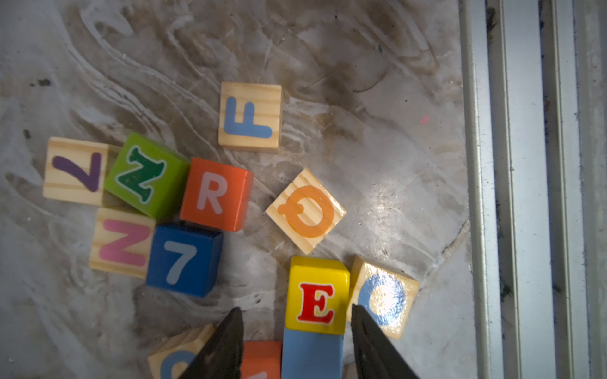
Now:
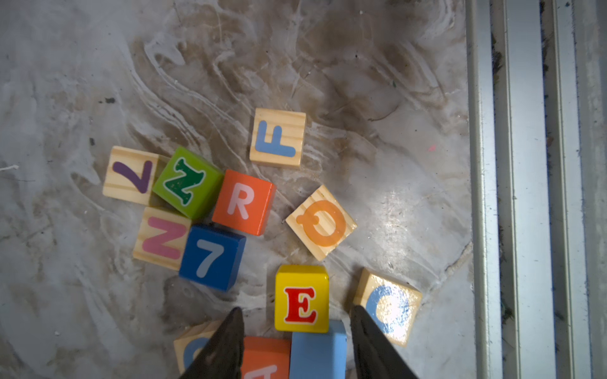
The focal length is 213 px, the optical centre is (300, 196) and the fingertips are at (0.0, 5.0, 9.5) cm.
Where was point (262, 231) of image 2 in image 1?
[240, 225]
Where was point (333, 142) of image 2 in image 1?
[315, 119]
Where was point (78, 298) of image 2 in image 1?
[32, 319]
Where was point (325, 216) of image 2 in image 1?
[310, 203]
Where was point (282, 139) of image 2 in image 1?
[256, 118]
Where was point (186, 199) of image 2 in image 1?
[146, 195]
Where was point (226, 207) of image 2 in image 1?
[196, 202]
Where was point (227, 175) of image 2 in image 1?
[194, 163]
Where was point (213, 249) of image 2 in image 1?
[183, 251]
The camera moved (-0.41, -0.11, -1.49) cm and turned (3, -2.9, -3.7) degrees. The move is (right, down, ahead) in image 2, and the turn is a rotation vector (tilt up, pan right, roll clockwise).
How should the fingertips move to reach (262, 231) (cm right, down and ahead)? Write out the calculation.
In image 1: (240, 225)
Lens distortion: small
Without the rotation = (240, 225) rotated by (-3, 2.9, 3.7) degrees = (249, 232)
Shift in x = 249 - 262 = -13 px
Pixels from centre = 249 - 300 = -51 px
Depth = (focal length * move right - pixels from centre * move ahead) / shift = (213 * (-0.41) - (-51) * (-1.49)) / (-13) = (-87.33 - 75.99) / (-13) = -163.32 / (-13) = 12.6 cm
Right of the camera ≈ -2.2 cm
Down from the camera ≈ 1.9 cm
Offset = (right, down, depth) - fingertips = (-2.2, 1.9, 12.6) - (0.0, 5.0, 9.5) = (-2.2, -3.1, 3.1) cm
Would closing now pinch that exact spot? no
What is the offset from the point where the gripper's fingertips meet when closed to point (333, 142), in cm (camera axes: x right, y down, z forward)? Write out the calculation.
In image 1: (315, 119)
Lens distortion: small, but non-square pixels can throw off triangulation
Depth ≈ 13.6 cm
Right of the camera ≈ 2.1 cm
Down from the camera ≈ -3.2 cm
Offset = (right, down, depth) - fingertips = (2.1, -3.2, 13.6) - (0.0, 5.0, 9.5) = (2.1, -8.2, 4.1) cm
Would closing now pinch that exact spot? no
